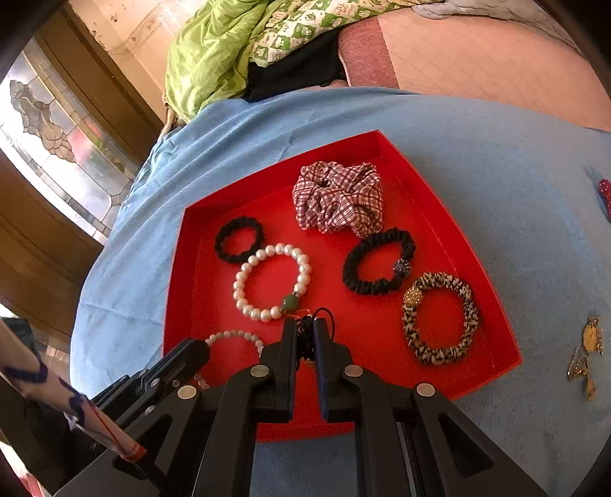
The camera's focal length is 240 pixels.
**Question:** I want the one farther from the camera, the red tray at <497, 306> or the black scrunchie at <378, 262>.
**Answer:** the black scrunchie

**Question:** Can you see whether the surface at <395, 412> or the leopard-print scrunchie at <441, 317> is farther from the camera?
**Answer:** the leopard-print scrunchie at <441, 317>

**Question:** Please report how much more distance separates the camera from the surface at <291, 142> than from the checked scrunchie at <338, 201>.
**Answer:** 5.3 inches

**Question:** How far away from the viewer does the surface at <424, 272> sit?
**Answer:** 6.1 inches

**Question:** What's the camera's distance to the surface at <375, 153>?
**Answer:** 8.9 inches

